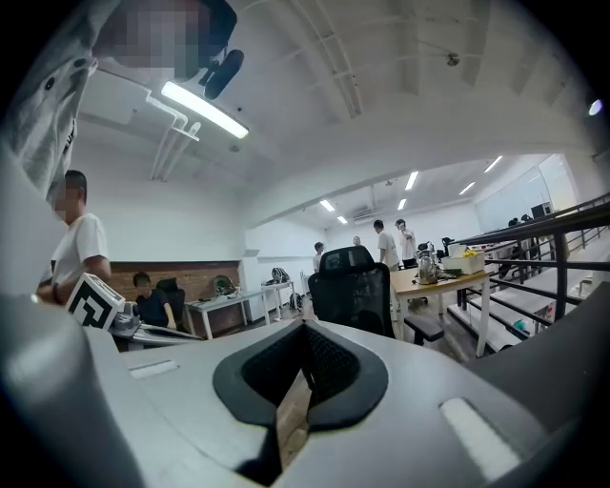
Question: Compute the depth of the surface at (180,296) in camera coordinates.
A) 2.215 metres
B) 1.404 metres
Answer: B

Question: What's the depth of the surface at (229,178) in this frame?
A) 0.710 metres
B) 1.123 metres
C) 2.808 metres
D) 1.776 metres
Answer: C

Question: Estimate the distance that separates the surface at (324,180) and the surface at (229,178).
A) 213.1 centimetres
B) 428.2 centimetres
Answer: A

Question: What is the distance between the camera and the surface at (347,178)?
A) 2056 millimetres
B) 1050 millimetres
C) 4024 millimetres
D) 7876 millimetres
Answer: A

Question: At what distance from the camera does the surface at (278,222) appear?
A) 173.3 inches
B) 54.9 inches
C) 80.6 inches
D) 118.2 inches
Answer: A

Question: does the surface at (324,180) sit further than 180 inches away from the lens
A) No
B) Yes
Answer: A

